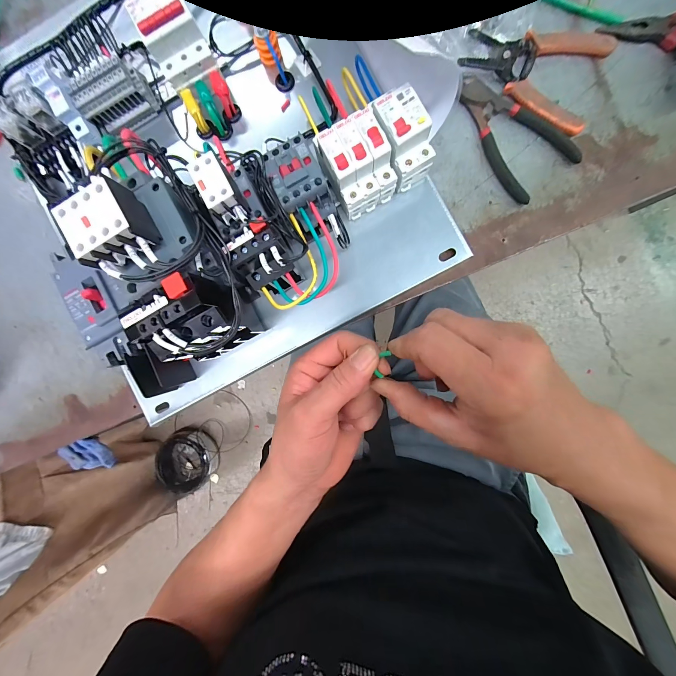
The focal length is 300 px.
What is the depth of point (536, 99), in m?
0.319
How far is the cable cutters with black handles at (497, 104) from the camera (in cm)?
33.2
